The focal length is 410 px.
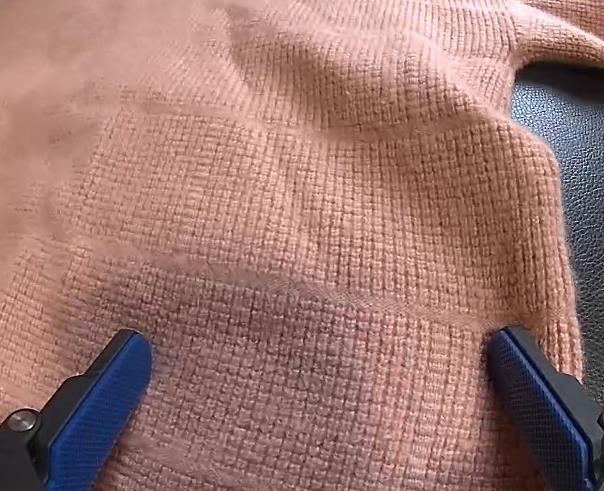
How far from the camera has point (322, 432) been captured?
0.106 metres

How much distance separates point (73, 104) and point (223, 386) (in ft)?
0.520

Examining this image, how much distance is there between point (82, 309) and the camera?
0.416 ft

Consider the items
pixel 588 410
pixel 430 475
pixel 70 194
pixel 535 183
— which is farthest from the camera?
pixel 70 194

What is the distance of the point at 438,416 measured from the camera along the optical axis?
0.105m

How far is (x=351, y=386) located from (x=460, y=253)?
0.055 m

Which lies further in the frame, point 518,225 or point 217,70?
point 217,70

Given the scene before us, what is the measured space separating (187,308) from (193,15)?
0.176 metres

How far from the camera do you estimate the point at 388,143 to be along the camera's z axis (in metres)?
0.147

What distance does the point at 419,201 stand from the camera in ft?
0.452

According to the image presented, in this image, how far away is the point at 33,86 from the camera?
19.7 cm

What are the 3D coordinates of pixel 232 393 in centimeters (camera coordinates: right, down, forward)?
(-2.0, 4.3, 11.3)

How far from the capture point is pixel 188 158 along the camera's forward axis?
151mm

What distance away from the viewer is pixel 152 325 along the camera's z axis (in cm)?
12.3

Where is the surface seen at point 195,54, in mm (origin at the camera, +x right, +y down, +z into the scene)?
(-54, -94, 186)

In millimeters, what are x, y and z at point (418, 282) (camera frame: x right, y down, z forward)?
(36, 12, 125)

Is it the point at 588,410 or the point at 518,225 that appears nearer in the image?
the point at 588,410

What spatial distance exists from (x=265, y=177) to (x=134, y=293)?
0.061m

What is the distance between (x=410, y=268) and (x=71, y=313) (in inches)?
4.52

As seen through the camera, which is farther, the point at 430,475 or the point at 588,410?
the point at 430,475

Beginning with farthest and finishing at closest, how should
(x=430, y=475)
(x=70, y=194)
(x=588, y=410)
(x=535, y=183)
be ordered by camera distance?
(x=70, y=194)
(x=535, y=183)
(x=430, y=475)
(x=588, y=410)

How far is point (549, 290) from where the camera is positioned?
0.111m

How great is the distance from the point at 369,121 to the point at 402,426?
10.8 cm
